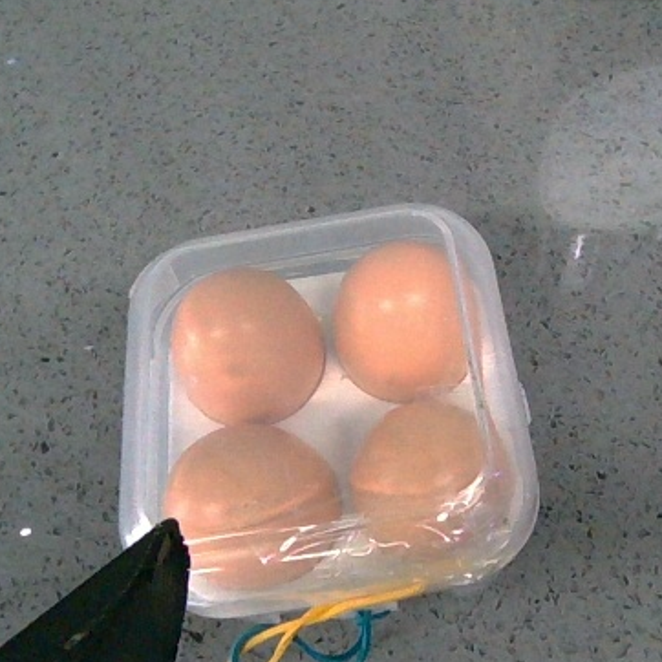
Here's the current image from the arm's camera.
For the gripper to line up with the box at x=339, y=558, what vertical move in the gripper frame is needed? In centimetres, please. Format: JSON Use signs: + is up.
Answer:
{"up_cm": -5.3}
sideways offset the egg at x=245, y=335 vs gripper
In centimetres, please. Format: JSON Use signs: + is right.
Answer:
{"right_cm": -5.2}
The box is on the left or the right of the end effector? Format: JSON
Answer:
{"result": "left"}
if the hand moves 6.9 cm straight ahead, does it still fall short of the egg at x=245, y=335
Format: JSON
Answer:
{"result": true}
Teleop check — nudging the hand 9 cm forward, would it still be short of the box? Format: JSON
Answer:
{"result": false}
